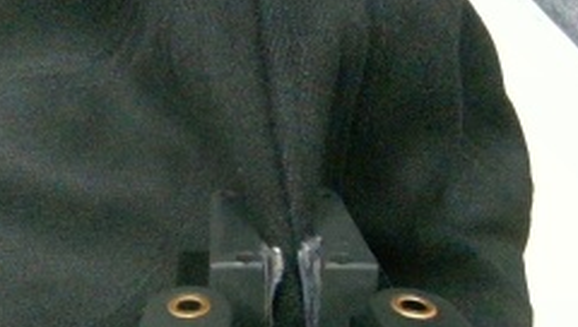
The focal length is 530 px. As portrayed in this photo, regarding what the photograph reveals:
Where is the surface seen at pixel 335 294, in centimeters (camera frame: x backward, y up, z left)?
(-8.1, -2.0, -0.7)

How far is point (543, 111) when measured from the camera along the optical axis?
46.2 cm

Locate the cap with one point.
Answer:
(191, 116)

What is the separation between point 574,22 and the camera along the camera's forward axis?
1.328m

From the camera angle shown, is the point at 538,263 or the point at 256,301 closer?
the point at 256,301

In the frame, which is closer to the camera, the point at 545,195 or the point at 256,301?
the point at 256,301

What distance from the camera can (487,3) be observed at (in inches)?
19.05

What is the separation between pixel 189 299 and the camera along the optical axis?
0.242 feet

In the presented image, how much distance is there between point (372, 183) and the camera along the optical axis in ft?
0.502

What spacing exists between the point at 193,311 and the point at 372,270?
2.8cm

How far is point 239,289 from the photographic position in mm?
81

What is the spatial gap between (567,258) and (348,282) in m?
0.401

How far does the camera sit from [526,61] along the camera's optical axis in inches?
18.69

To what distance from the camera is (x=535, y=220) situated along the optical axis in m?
0.429

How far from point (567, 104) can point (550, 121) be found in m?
0.023

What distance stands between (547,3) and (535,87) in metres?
0.995

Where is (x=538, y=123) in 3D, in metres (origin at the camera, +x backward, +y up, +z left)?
(-0.457, 0.031, -0.199)

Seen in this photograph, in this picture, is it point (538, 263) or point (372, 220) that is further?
point (538, 263)
